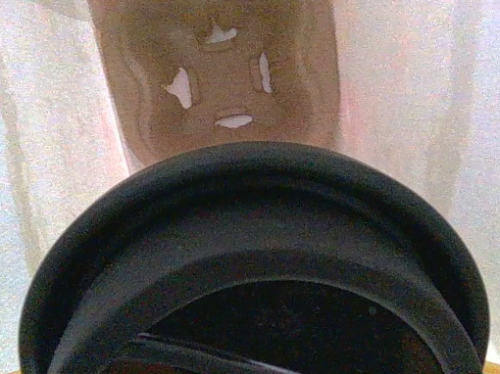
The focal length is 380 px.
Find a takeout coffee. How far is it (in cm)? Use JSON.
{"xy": [258, 238], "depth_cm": 5.1}
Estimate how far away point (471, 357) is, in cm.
5.8
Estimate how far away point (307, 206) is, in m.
0.060
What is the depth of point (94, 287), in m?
0.062
